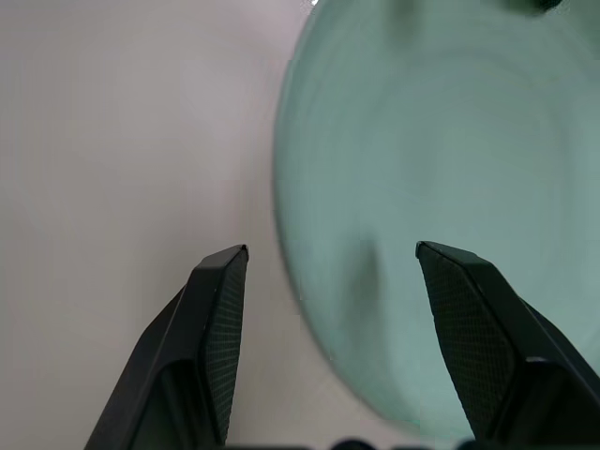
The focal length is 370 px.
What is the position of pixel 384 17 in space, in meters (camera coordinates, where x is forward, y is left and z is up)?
(0.118, -0.029, 0.068)

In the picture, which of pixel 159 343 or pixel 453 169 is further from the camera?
pixel 453 169

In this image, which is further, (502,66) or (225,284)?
(502,66)

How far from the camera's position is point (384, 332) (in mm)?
117

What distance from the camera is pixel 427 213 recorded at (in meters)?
0.127

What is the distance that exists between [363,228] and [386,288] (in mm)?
21

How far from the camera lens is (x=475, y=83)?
0.135m

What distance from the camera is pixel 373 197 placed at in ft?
0.397

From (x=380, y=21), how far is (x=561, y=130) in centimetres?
9.1

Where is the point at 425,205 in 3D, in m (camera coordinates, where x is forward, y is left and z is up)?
(0.127, -0.044, 0.007)

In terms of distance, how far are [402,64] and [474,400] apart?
10.2 cm

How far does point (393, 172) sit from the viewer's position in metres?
0.123

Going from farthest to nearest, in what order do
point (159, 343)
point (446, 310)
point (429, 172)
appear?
point (429, 172) > point (446, 310) > point (159, 343)

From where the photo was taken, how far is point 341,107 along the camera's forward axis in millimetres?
119

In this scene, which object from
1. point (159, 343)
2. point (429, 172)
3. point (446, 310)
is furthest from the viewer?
point (429, 172)

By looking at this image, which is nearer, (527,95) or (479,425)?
(479,425)

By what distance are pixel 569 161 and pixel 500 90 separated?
0.044 meters

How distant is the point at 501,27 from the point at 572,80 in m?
0.042

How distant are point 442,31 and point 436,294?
9.2 centimetres

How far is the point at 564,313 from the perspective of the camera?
0.148m

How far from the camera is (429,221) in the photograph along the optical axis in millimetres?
127

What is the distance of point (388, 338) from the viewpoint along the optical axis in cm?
11.7

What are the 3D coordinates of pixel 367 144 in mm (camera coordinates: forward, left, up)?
(122, -24, 27)
